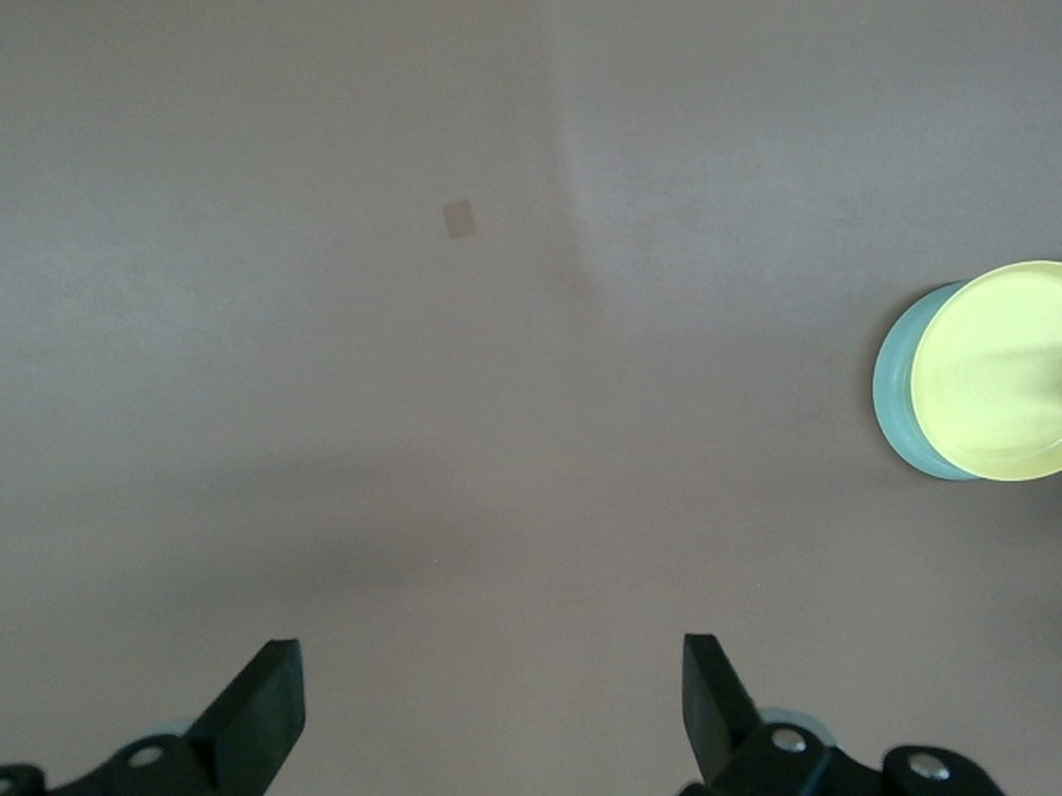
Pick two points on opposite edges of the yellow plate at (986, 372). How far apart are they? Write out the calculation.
Actual span ≈ 17.5 cm
Edges: (986, 274), (986, 476)
Apparent span = 476 - 274 = 202 px
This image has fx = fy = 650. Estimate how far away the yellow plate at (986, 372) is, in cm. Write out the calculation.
Distance = focal length × actual span / apparent span = 650 × 17.5 / 202 = 56.3 cm
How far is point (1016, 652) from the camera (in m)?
0.615
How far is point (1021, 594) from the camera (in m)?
0.608
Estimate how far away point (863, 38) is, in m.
0.539
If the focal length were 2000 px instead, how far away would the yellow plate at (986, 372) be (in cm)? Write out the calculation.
Distance = focal length × actual span / apparent span = 2000 × 17.5 / 202 = 173.3 cm
